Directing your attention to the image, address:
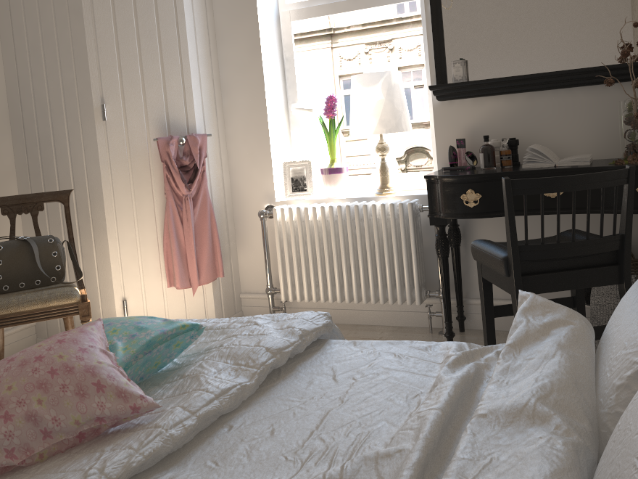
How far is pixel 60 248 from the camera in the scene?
2.94 metres

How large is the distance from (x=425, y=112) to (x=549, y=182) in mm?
1477

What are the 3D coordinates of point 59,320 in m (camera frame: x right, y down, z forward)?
(-1.43, 0.44, 3.61)

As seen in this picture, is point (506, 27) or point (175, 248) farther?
point (175, 248)

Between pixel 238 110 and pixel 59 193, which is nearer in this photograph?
pixel 59 193

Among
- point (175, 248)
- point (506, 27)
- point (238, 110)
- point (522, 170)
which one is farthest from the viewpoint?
point (238, 110)

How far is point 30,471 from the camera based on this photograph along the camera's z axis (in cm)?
119

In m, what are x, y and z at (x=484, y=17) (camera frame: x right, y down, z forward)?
(0.80, -1.06, 2.98)

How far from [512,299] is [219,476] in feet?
4.44

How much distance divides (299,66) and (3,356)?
216cm

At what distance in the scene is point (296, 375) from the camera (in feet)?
5.24

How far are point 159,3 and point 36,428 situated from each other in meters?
2.63

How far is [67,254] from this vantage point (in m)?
3.49

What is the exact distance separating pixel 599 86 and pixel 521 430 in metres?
2.23

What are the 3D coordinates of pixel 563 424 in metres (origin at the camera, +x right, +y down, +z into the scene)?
(0.39, 0.29, 1.07)

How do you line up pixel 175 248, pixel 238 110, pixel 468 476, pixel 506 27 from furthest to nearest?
pixel 238 110
pixel 175 248
pixel 506 27
pixel 468 476

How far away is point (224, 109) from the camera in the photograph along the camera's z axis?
3.68 metres

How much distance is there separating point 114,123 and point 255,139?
777 mm

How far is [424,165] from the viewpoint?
3513 millimetres

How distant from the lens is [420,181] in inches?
139

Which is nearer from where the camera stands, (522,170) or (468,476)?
(468,476)

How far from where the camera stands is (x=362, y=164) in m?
3.66

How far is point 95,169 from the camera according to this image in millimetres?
3310
